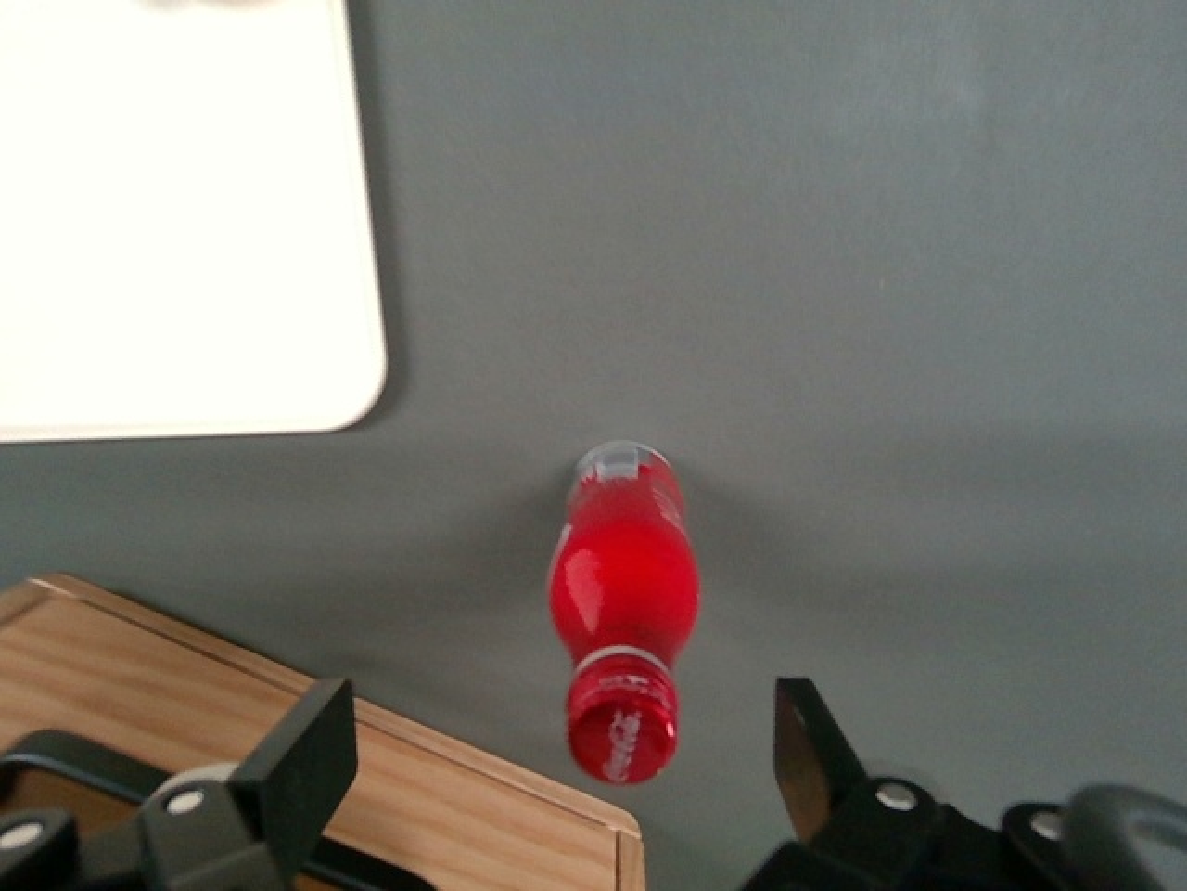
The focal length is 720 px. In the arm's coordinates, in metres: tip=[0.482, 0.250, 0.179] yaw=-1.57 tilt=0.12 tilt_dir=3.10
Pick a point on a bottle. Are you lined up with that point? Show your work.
Bottle: pixel (624, 567)
Spot straight below the gripper: (573, 550)
Gap right in the picture ≈ 0.016 m
Gap up in the picture ≈ 0.000 m
Picture right, in the arm's axes = (cos(yaw), sin(yaw)) = (cos(-1.57), sin(-1.57)) = (0.001, -1.000)
Picture up, in the arm's axes = (-sin(yaw), cos(yaw)) = (1.000, 0.001)
Move = gap right * picture right + gap up * picture up = 0.016 * (0.001, -1.000) + 0.000 * (1.000, 0.001) = (0.000, -0.016) m
New position = tip + move = (0.482, 0.250) + (0.000, -0.016) = (0.482, 0.234) m
Length of the move = sqrt(0.000^2 + (-0.016)^2) = 0.016 m
Lined up (within 0.02 m)? 0.016 < 0.02, so yes
